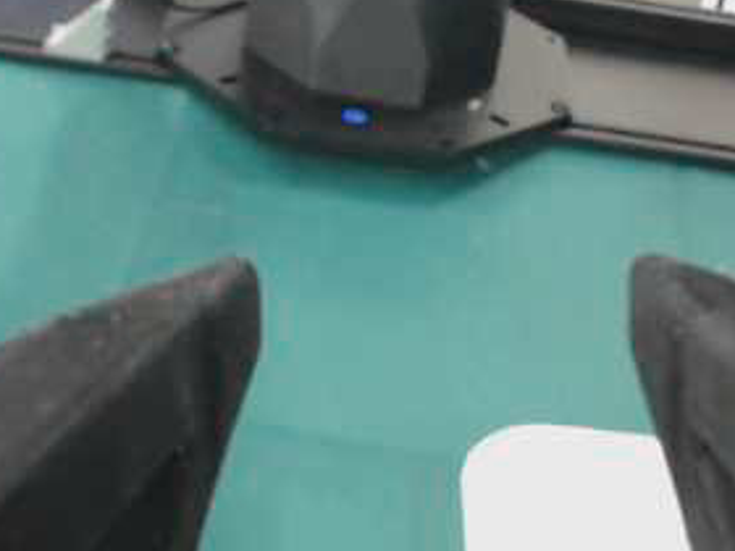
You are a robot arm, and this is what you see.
I want to know how far the spot at column 681, row 103 is from the camera. In mm, please.

Approximately 915 mm.

Relative to the camera, is the spot at column 156, row 59 farther off than the spot at column 696, row 339? Return a boolean.

true

Does the spot at column 353, row 533 lie farther from the camera than the spot at column 366, row 245? Return a boolean.

false

What is the distance between the camera and the spot at column 544, row 460? In mm, please.

It's 560 mm away.

Compute the depth of the spot at column 573, row 229 in camera coordinates. In mm, please.

775 mm, roughly.

